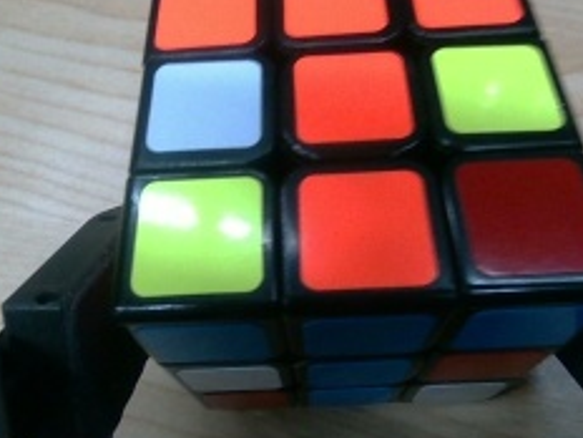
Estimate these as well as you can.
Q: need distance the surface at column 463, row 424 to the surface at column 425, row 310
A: The distance is about 6.3 cm.
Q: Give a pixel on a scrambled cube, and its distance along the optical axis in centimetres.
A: column 365, row 147, 5.9 cm
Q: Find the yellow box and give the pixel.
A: I can't tell, because I don't see any yellow box.
